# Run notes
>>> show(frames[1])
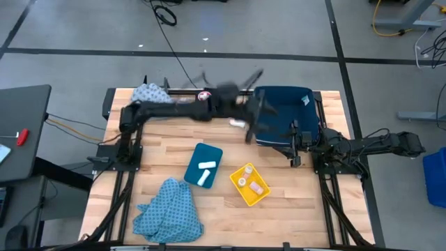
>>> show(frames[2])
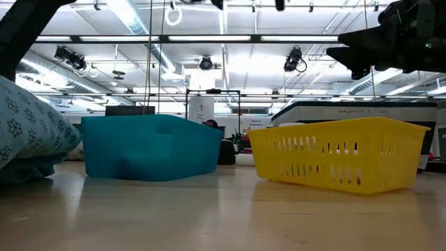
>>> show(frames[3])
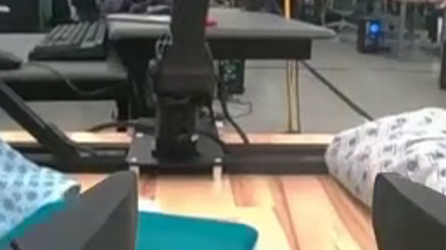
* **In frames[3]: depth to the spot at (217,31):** 1.108 metres.
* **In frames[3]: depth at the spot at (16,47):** 1.234 metres.
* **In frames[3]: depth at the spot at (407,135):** 0.650 metres.
